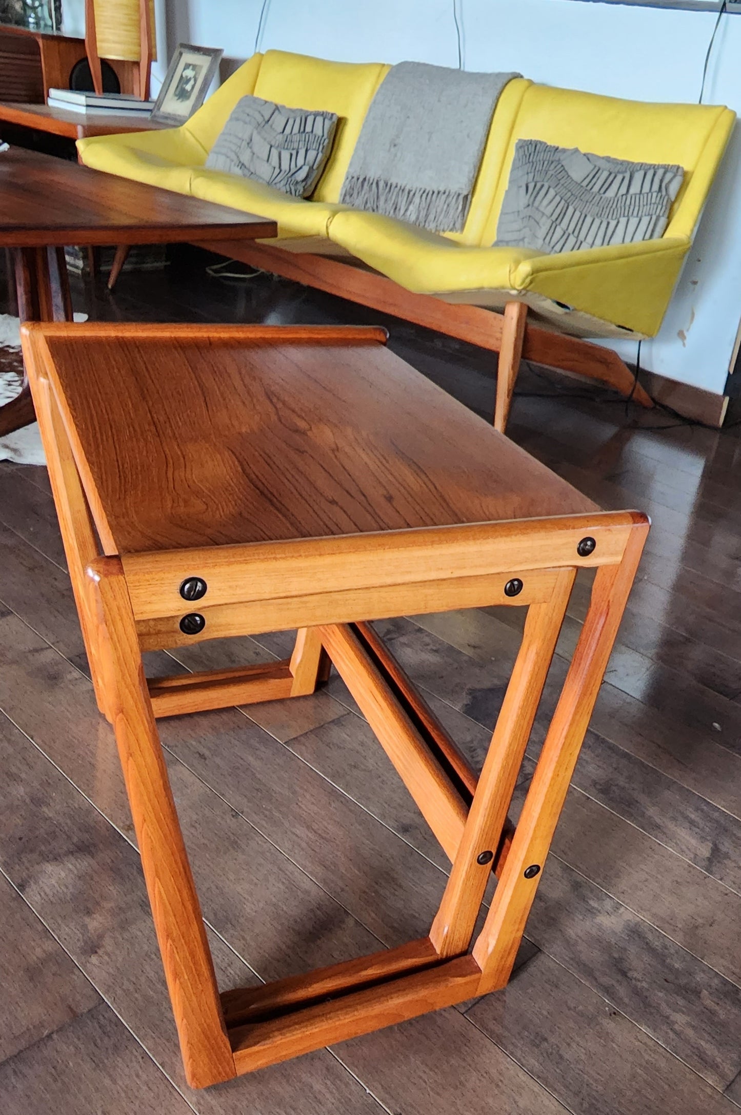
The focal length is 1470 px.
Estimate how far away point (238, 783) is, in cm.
215.6
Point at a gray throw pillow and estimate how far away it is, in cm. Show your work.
Location: (581, 200)
Edge pixels: (503, 202), (675, 195)
Size in pixels = √((675 − 503)² + (202 − 195)²) = 172 px
Physical size ≈ 38.2 cm
Depth = focal length × physical size ÷ size in pixels = 1470 × 38.2 ÷ 172 = 326.5 cm
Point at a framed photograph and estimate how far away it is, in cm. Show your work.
Location: (185, 83)
Edge pixels: (163, 123), (206, 47)
Size in pixels = √((206 − 163)² + (123 − 47)²) = 87 px
Physical size ≈ 25.9 cm
Depth = focal length × physical size ÷ size in pixels = 1470 × 25.9 ÷ 87 = 437.6 cm
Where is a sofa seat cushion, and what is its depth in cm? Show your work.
Location: (425, 254)
Edge pixels: (329, 232), (515, 279)
Size in pixels = √((515 − 329)² + (279 − 232)²) = 192 px
Physical size ≈ 40.4 cm
Depth = focal length × physical size ÷ size in pixels = 1470 × 40.4 ÷ 192 = 309.3 cm
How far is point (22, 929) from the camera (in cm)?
196.3
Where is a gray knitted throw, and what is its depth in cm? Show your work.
Location: (424, 145)
Edge pixels: (386, 214), (462, 71)
Size in pixels = √((462 − 386)² + (214 − 71)²) = 162 px
Physical size ≈ 39.8 cm
Depth = focal length × physical size ÷ size in pixels = 1470 × 39.8 ÷ 162 = 361.1 cm
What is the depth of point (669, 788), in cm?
221.5
